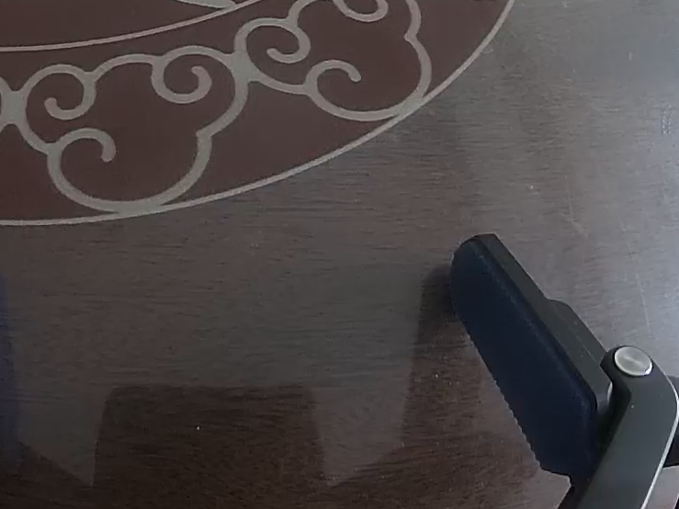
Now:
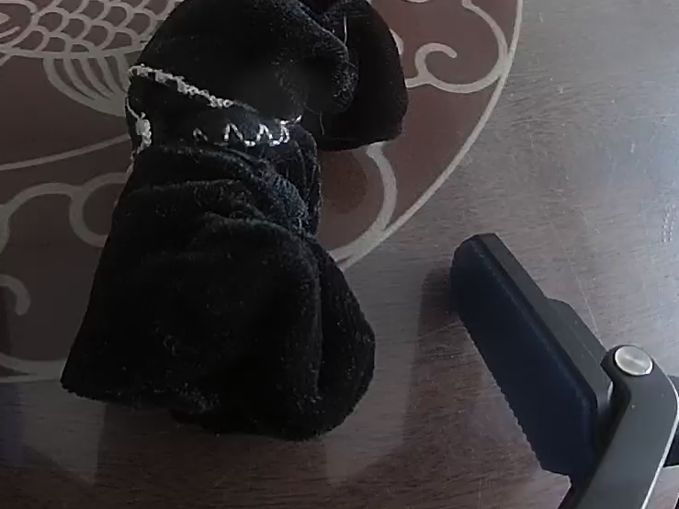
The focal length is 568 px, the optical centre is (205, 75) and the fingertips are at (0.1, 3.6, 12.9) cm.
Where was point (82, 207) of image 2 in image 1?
[162, 72]
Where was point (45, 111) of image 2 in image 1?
out of view
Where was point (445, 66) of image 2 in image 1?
out of view
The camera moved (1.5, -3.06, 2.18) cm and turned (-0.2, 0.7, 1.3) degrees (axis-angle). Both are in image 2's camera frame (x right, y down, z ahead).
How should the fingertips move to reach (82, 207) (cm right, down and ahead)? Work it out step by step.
Same point in image 1: (162, 72)
Lens distortion: small
Corrected for the turn = (162, 72) rotated by (0.2, -0.7, -1.3) degrees = (155, 71)
Parallax in y = 71 − 207 = -136 px
Pixels from centre = 71 − 75 = -4 px
Depth = (focal length × move down − pixels from centre × move ahead) / parallax = (568 × (-3.06) − (-4) × 2.18) / (-136) = (-1738.08 − (-8.72)) / (-136) = -1729.36 / (-136) = 12.7 cm
Right of the camera ≈ -2.9 cm
Down from the camera ≈ 3.1 cm
From the fingertips = (right, down, depth) − fingertips = (-2.9, 3.1, 12.7) − (0.1, 3.6, 12.9) = (-3.0, -0.5, -0.2) cm
Is that point where the fingertips would close? maybe
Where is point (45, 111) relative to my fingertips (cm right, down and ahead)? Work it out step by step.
Same point in image 1: out of view, so can't triangulate
Depth ≈ 13.8 cm
Right of the camera = (x − centre x) × depth / focal length = (45 − 205) × 13.8 / 568 = -3.9 cm
Down from the camera = (y − centre y) × depth / focal length = (111 − 75) × 13.8 / 568 = 0.9 cm
From the fingertips = (right, down, depth) − fingertips = (-3.9, 0.9, 13.8) − (0.1, 3.6, 12.9) = (-4.0, -2.7, 0.9) cm
Is that point where the fingertips would close? no
